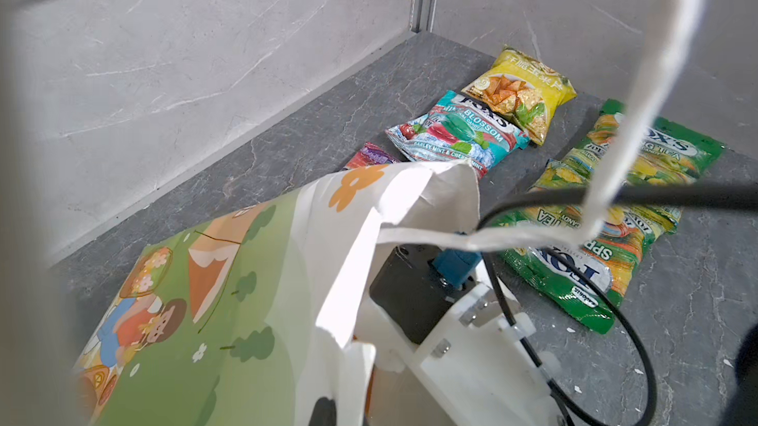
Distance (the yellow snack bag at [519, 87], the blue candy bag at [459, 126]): 110 millimetres.
